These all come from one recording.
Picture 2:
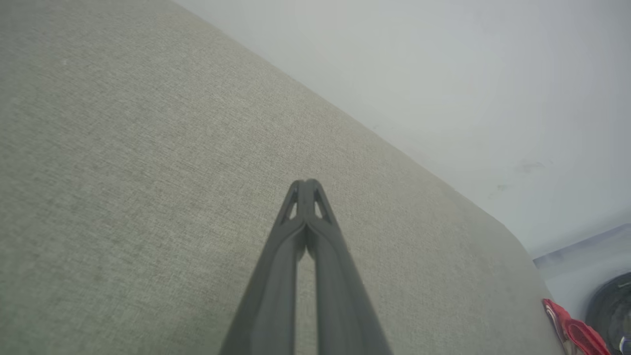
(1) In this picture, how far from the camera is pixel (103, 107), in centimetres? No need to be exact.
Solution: 18 centimeters
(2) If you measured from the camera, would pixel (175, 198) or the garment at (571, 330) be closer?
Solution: pixel (175, 198)
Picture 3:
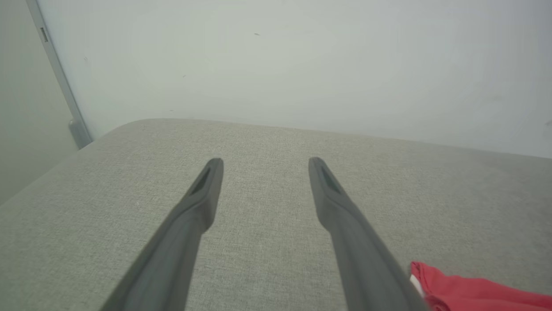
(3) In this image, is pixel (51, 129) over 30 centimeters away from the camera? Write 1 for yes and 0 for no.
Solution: 1
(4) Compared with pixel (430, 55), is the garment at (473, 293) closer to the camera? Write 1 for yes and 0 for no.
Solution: 1
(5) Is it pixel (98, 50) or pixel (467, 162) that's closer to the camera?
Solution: pixel (467, 162)
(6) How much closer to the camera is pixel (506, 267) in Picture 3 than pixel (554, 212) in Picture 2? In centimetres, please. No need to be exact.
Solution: 60 centimeters
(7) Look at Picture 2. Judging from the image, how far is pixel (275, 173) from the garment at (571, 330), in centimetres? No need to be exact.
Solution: 58 centimeters
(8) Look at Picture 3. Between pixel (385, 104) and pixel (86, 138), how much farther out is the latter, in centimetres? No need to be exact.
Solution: 21 centimeters
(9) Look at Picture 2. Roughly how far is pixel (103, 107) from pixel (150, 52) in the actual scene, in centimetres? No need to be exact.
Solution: 11 centimeters
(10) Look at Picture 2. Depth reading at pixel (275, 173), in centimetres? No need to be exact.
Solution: 24 centimeters
